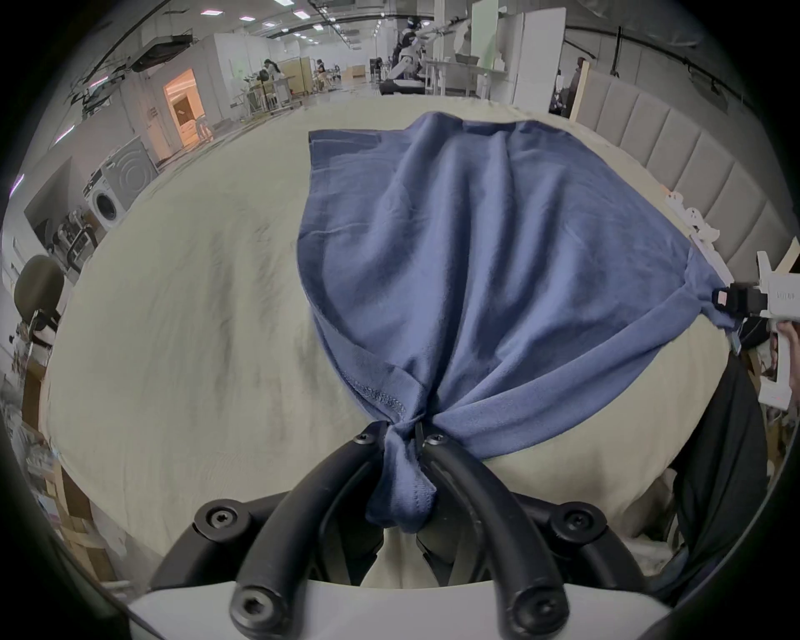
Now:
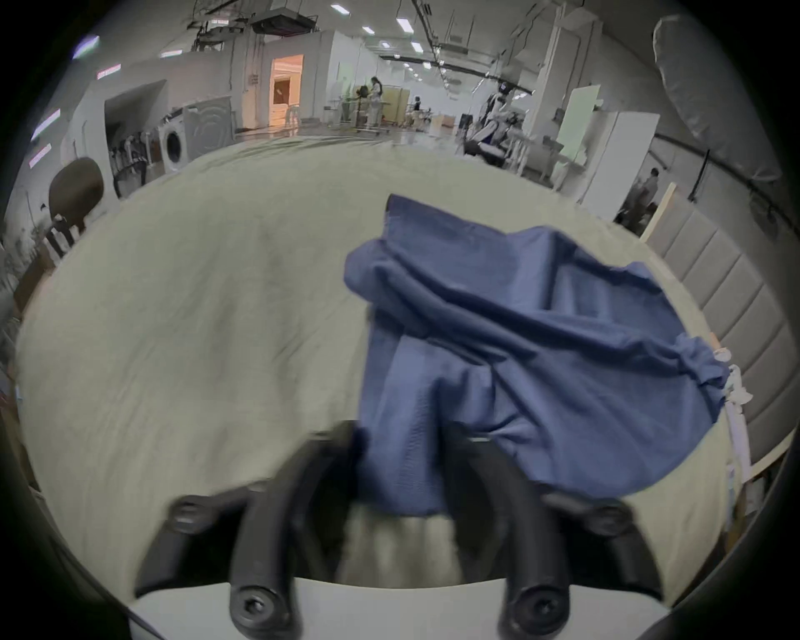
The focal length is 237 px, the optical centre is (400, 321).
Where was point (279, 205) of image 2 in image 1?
[230, 177]
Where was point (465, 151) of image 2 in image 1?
[382, 93]
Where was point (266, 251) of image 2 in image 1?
[233, 198]
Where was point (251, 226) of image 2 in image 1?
[215, 194]
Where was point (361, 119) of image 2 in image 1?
[271, 101]
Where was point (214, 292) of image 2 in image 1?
[206, 230]
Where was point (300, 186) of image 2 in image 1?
[240, 162]
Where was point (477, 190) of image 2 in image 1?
[382, 114]
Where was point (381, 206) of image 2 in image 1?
[304, 147]
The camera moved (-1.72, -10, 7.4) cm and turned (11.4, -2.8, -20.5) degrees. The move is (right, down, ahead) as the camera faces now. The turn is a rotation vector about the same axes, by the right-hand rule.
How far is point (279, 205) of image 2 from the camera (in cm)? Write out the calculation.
Same point in image 1: (230, 177)
Lens distortion: too large to triangulate
Estimated depth ≈ 23.7 cm
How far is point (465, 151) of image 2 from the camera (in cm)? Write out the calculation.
Same point in image 1: (382, 93)
Lens distortion: too large to triangulate
Estimated depth ≈ 307.7 cm
